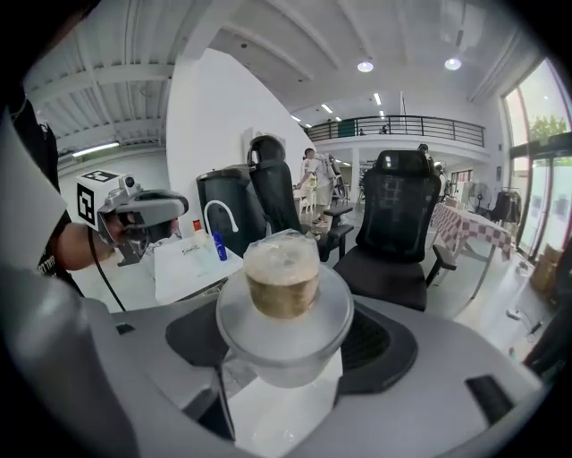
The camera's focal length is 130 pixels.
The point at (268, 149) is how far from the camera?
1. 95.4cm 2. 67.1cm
2. 67.1cm
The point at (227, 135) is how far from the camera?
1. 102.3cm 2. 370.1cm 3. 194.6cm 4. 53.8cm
3. 194.6cm
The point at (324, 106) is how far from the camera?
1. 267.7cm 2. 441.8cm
2. 441.8cm
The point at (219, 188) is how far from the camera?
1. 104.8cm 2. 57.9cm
1. 104.8cm
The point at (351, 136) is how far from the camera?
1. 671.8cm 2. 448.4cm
2. 448.4cm
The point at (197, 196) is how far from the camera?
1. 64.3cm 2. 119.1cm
2. 119.1cm
